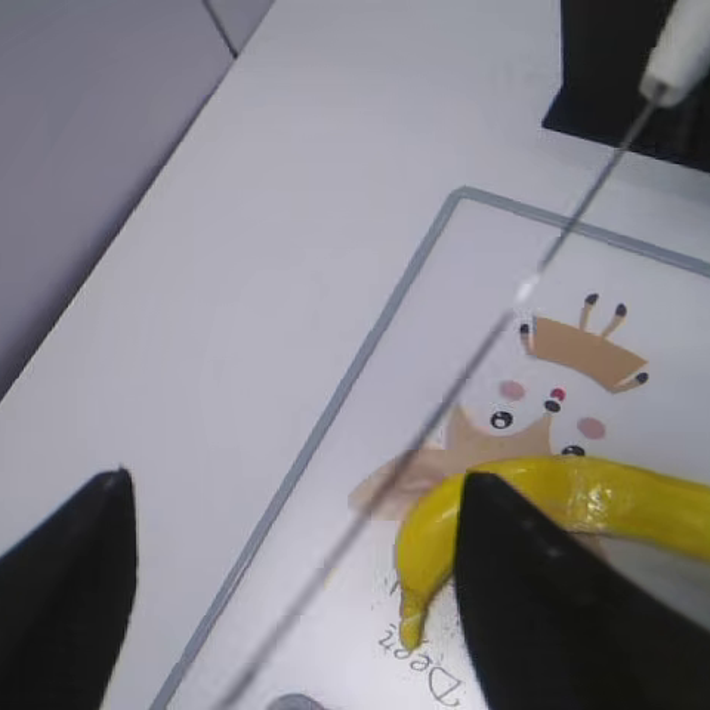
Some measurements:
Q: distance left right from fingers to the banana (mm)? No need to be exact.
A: 138 millimetres right, approximately.
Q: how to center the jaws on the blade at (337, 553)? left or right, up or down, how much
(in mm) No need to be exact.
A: Just 28 millimetres right and 175 millimetres down.
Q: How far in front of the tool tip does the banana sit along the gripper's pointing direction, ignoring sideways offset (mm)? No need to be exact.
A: Approximately 184 millimetres.
